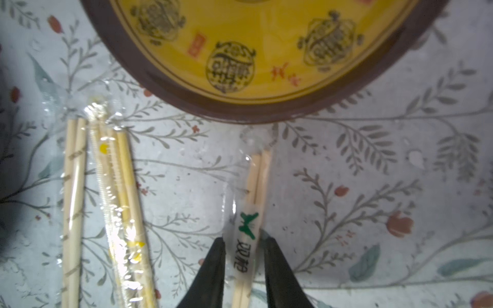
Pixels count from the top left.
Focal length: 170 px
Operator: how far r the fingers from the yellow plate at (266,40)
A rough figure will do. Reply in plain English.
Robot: It measures 10 centimeters.
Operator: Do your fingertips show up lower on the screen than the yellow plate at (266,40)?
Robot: Yes.
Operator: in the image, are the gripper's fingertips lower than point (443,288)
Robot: No.
